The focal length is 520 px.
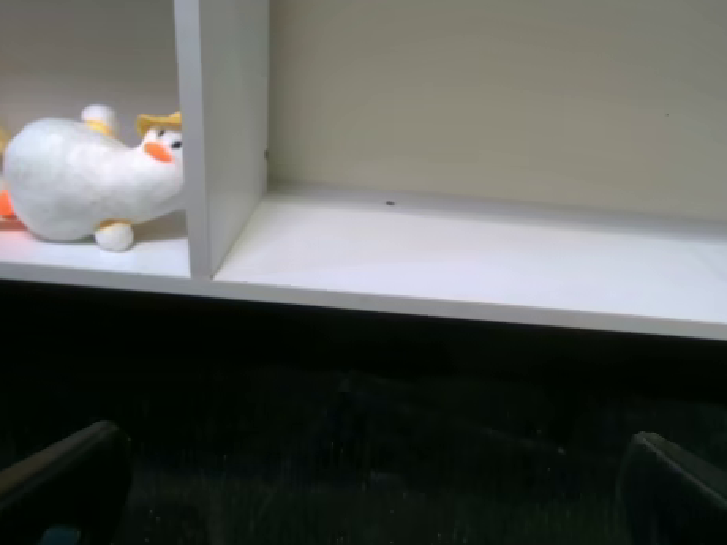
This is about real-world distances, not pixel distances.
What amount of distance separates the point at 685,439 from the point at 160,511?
0.336m

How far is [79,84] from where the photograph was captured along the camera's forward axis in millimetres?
414

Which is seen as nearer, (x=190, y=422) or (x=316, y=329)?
(x=190, y=422)

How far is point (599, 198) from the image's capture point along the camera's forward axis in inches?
19.02

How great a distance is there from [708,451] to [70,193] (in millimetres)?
439

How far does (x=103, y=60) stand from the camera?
409 mm

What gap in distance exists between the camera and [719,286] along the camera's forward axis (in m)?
0.364

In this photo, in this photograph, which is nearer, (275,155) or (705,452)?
(705,452)

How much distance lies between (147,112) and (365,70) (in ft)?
0.596

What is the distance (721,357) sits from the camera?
1.448 feet

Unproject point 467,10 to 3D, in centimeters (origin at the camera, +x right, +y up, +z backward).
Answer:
(8.4, 21.1, -41.5)

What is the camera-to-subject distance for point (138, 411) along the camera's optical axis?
0.335 m

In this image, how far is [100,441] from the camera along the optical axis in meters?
0.088

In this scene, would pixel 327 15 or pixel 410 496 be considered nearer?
pixel 410 496

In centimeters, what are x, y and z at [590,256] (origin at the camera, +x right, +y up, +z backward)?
(17.3, 1.2, -39.1)

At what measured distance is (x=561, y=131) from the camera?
0.456m

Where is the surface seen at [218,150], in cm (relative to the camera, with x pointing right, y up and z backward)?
(-8.2, 6.9, -29.7)

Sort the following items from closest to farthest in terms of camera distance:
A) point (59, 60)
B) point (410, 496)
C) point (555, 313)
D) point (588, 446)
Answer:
point (410, 496) → point (555, 313) → point (588, 446) → point (59, 60)

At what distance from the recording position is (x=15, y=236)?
33.3 cm

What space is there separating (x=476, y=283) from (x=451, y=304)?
0.104 ft

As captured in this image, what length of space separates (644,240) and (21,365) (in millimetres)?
490

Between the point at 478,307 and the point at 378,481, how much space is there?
0.118 meters

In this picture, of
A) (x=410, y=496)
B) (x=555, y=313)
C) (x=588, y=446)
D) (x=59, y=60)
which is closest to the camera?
(x=410, y=496)
